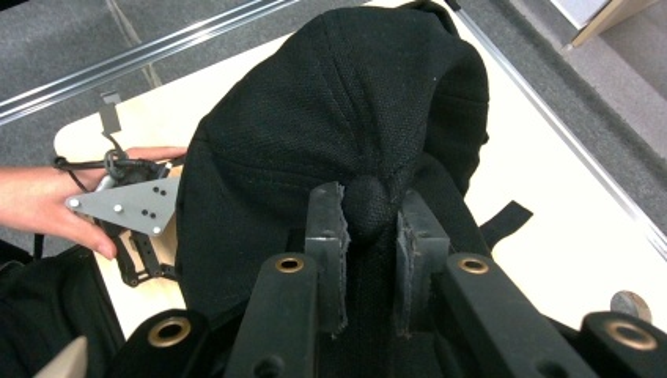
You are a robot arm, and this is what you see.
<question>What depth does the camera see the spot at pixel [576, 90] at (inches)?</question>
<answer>49.1</answer>
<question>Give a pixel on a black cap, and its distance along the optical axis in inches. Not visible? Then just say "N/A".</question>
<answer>[339, 118], 4.1in</answer>
